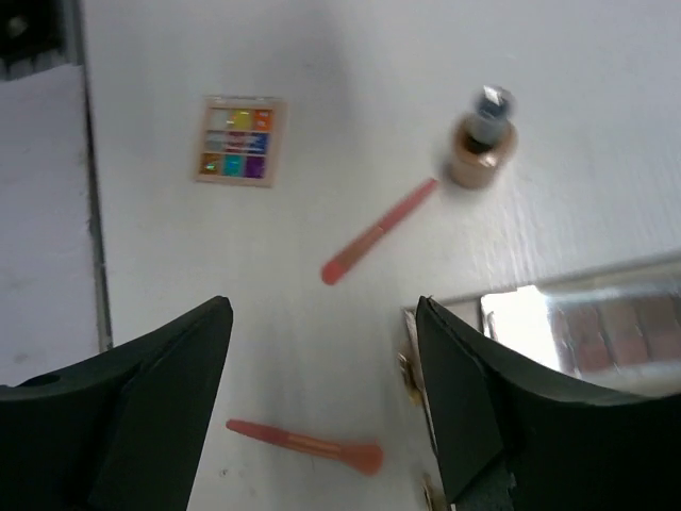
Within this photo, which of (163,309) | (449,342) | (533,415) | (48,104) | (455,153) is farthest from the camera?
(48,104)

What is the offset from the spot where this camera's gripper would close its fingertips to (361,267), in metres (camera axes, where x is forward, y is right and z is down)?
(0.155, 0.021, -0.012)

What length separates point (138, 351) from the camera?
0.304ft

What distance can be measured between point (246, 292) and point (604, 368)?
25.3 cm

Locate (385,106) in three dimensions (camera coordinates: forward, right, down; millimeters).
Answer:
(313, 34, -117)

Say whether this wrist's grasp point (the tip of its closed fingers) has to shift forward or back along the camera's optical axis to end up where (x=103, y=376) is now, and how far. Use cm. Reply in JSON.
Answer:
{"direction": "back", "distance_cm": 7.2}

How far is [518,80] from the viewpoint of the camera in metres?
0.295

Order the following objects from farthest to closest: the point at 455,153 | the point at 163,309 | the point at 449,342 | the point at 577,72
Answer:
the point at 163,309
the point at 577,72
the point at 455,153
the point at 449,342

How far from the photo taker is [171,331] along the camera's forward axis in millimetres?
107

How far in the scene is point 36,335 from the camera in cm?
35.5

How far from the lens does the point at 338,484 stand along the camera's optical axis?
0.292m

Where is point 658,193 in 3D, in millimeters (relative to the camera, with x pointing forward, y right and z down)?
(269, 207, -45)

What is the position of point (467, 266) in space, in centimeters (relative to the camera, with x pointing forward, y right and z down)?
(28.9, 8.8, 0.3)

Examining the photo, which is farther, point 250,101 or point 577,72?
point 250,101

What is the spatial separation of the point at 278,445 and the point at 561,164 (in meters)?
0.281

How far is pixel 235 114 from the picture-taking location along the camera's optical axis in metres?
0.337

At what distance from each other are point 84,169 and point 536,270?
37.6 centimetres

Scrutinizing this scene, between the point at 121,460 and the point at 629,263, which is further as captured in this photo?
the point at 629,263

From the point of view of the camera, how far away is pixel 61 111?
374 mm

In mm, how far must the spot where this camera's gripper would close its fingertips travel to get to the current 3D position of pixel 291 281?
168

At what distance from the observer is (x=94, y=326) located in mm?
344

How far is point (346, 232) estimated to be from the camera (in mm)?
310

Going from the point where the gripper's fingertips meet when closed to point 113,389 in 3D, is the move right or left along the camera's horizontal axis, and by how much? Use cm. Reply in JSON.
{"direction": "left", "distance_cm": 3.4}

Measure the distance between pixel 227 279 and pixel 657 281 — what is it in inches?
11.72

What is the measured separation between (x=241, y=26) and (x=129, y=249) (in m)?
0.210

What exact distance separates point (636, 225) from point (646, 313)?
0.188 ft

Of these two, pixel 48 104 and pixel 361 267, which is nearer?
pixel 361 267
